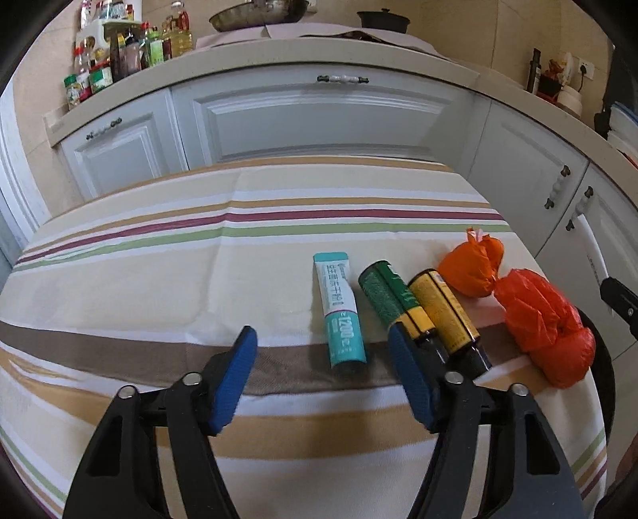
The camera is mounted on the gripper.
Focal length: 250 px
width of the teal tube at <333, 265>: 1.8 cm.
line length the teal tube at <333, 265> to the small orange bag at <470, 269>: 9.0 cm.
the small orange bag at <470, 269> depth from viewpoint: 13.3 cm.
